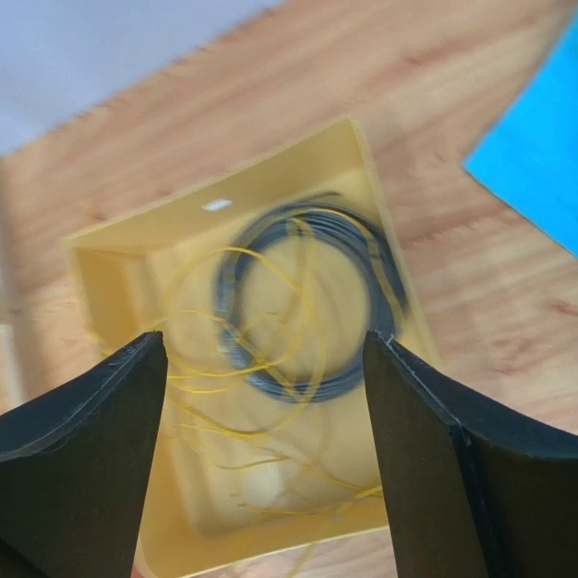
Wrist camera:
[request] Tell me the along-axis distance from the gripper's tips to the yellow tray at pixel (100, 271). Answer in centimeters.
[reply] approximately 13.4 centimeters
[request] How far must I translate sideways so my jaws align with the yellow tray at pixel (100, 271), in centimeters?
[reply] 10.3 centimeters to the left
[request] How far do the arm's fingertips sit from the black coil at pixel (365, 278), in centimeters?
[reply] approximately 17.4 centimeters
